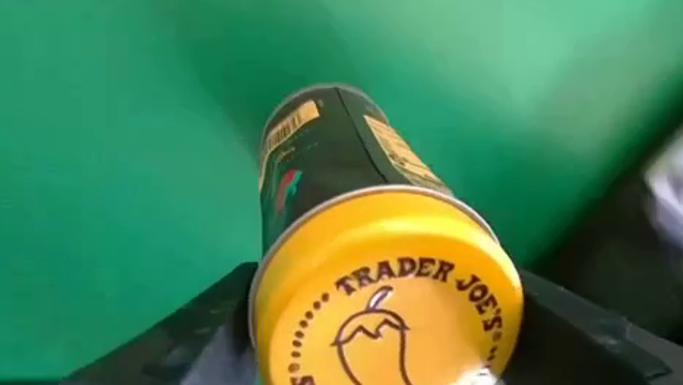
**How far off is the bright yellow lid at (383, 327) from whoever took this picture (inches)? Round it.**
3 inches.

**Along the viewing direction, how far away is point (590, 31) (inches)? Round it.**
7 inches.

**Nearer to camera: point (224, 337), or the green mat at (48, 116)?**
Point (224, 337).

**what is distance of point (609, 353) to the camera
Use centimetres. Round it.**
6 centimetres.

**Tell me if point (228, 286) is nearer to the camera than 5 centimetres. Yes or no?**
No.

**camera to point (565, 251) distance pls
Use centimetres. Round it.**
22 centimetres.

